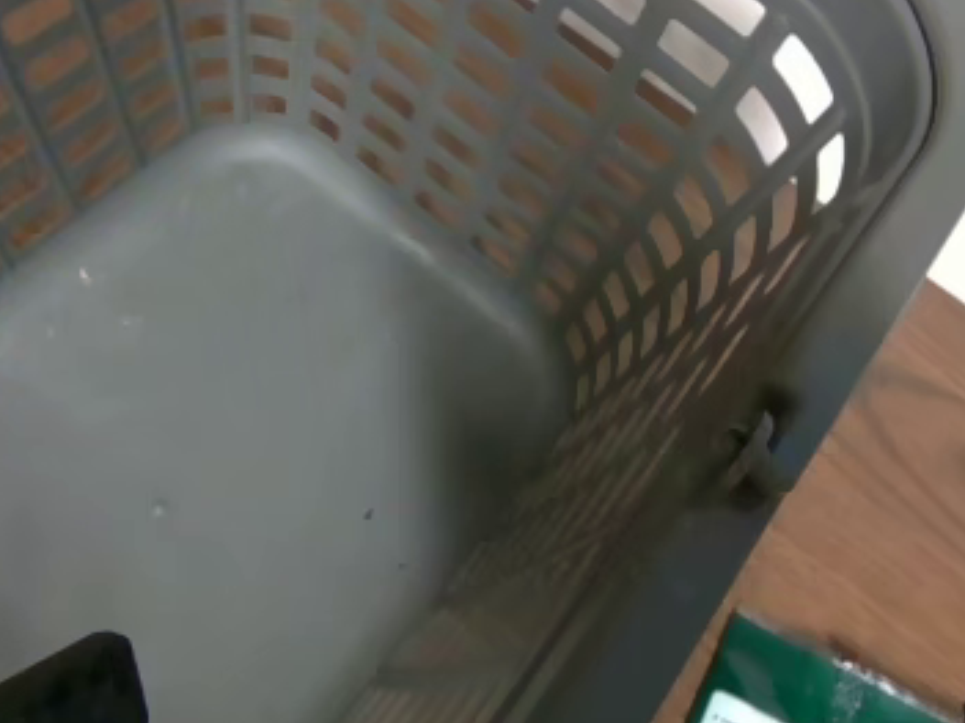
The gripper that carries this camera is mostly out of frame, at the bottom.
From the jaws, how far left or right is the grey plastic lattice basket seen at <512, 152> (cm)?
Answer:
Left by 2.0 cm.
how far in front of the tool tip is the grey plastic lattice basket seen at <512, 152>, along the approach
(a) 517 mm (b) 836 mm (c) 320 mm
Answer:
c
